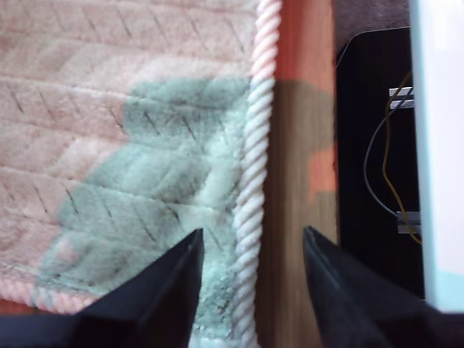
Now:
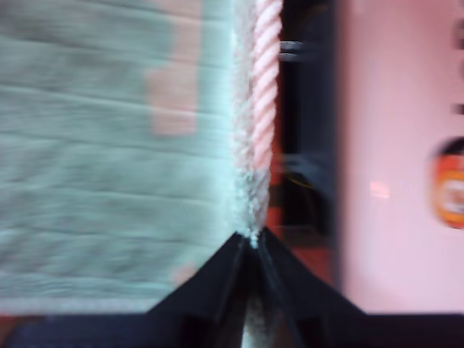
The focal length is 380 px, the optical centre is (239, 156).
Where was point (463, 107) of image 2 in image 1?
out of view
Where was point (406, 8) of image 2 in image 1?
out of view
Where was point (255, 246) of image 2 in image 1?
on the gripper
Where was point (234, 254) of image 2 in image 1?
on the gripper
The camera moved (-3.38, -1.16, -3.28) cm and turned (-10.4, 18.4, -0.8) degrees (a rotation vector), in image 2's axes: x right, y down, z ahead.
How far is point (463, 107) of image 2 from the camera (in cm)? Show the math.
In image 1: out of view, so can't triangulate
Depth: about 19.8 cm
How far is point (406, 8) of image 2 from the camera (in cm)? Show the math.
In image 1: out of view, so can't triangulate
Depth: about 18.9 cm
